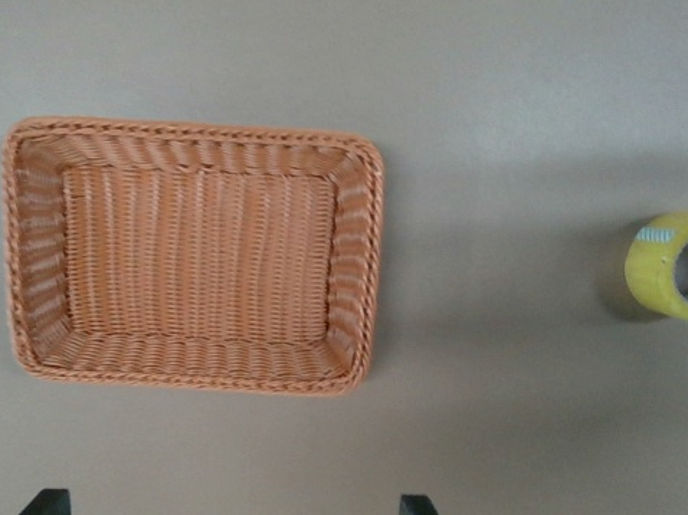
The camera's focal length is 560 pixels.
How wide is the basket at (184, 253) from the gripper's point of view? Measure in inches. ~9.6 inches
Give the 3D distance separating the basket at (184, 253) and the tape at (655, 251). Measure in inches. ~18.4 inches
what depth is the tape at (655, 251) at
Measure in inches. ~21.4 inches
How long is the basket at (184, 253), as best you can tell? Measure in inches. ~13.6 inches
